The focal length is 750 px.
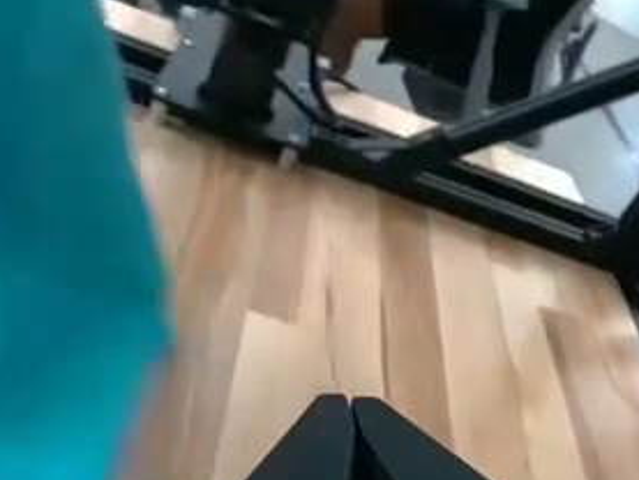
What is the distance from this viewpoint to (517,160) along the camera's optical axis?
0.764 meters

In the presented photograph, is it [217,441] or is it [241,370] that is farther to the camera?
[241,370]

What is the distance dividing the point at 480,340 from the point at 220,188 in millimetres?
214

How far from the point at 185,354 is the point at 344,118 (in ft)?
1.032

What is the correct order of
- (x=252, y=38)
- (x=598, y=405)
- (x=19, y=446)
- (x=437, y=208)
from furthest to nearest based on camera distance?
(x=437, y=208)
(x=252, y=38)
(x=598, y=405)
(x=19, y=446)

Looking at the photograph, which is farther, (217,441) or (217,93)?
(217,93)

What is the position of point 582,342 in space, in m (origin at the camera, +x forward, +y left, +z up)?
(0.560, -0.196, -0.077)

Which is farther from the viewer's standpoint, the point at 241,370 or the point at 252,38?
the point at 252,38

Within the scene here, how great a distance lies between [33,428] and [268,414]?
12.0cm

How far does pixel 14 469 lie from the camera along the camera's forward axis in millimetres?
307

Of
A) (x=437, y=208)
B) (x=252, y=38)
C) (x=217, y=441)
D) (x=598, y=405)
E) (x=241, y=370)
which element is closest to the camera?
(x=217, y=441)

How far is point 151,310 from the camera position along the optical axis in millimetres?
395

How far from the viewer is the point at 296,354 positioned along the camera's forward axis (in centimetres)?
43.4

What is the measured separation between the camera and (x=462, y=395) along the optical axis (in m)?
0.460

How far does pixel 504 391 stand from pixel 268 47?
0.312 metres

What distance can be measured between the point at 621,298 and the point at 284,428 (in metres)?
0.378

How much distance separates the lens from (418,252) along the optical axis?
1.892 feet

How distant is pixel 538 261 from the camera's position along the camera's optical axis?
635 mm

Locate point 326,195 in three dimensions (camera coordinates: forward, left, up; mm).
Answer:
(594, -5, 34)

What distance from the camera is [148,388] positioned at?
37.1 cm

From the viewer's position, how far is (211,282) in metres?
0.458

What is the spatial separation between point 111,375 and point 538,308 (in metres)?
0.344

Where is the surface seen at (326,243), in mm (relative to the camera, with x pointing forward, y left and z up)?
(539, -4, -3)
